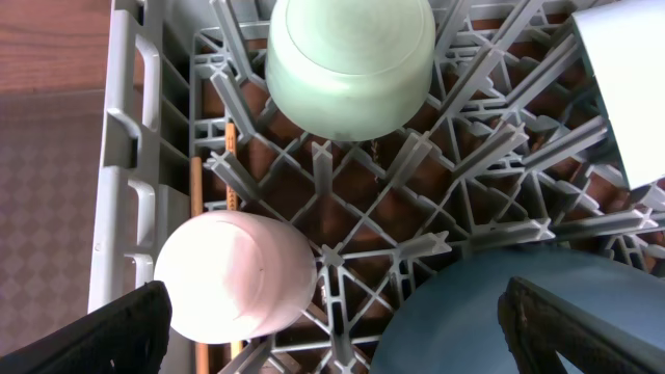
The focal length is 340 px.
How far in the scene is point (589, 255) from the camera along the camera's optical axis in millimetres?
167

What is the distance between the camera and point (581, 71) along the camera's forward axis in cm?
27.4

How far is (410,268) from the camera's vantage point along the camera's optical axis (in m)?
0.23

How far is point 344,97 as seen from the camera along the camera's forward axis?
190mm

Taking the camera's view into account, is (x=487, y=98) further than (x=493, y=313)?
Yes

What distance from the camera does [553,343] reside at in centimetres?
7.5

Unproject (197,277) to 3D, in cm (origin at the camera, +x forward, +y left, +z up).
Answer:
(14.5, 5.7, -4.0)

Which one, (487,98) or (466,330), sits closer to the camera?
(466,330)

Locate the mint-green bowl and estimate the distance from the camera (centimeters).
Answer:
(348, 62), 18.8 centimeters

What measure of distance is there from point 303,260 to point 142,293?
0.367 feet

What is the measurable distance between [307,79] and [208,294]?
0.12 meters

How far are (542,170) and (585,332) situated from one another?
0.739 feet

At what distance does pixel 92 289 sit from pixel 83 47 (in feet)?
0.85

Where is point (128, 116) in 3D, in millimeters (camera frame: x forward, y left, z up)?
(182, 109, 37)

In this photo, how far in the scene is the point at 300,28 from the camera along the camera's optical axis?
0.636ft

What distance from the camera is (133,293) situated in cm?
8.3

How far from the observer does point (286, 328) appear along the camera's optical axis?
231mm

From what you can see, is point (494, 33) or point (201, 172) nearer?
point (201, 172)
